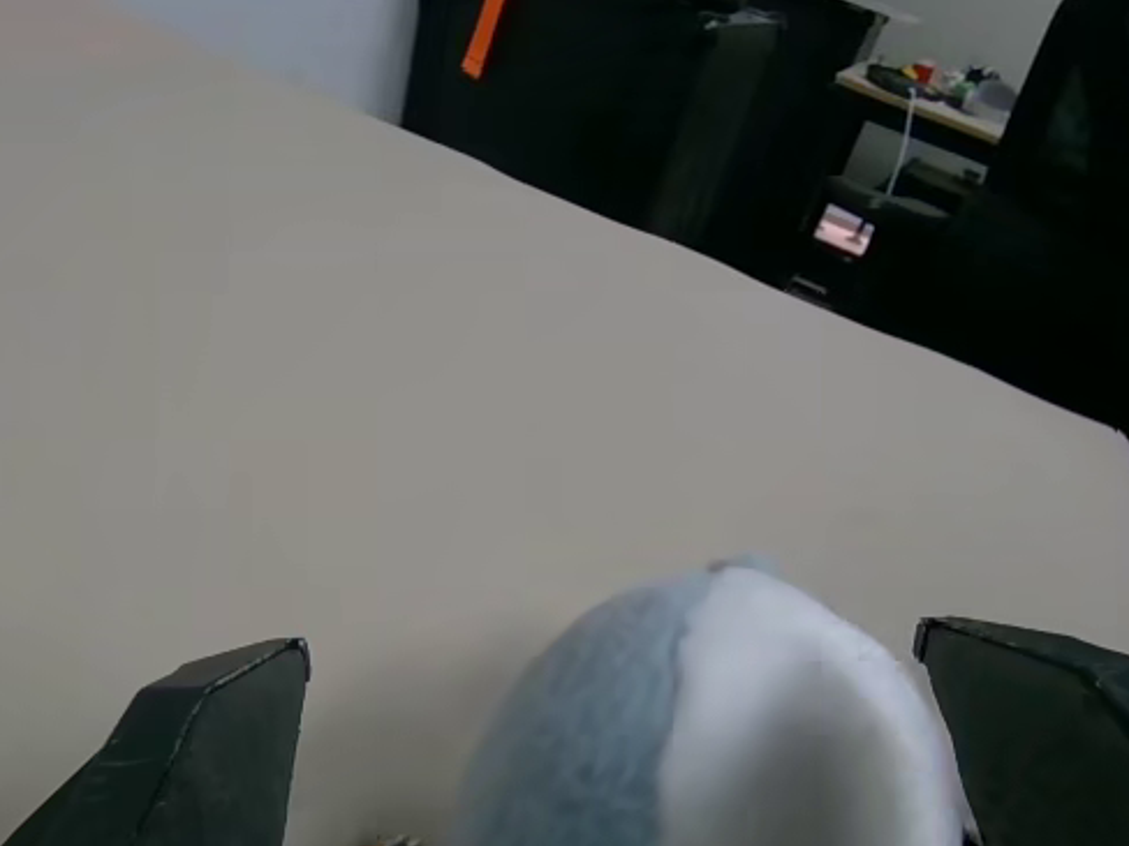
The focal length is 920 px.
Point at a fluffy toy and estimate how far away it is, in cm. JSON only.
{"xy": [706, 840], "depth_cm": 9.2}
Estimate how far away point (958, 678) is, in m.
0.099
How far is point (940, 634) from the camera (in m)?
0.104
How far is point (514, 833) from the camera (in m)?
0.099
